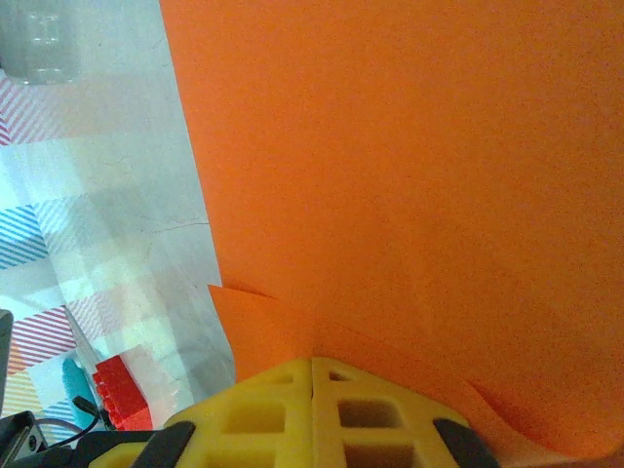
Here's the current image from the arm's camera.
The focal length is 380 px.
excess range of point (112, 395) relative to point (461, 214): 24.3 centimeters
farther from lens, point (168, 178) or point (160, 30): Point (168, 178)
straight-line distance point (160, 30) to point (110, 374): 29.4 centimeters
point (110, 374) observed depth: 30.8 centimeters
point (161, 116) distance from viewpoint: 11.5 centimeters
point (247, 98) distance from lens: 8.1 centimeters
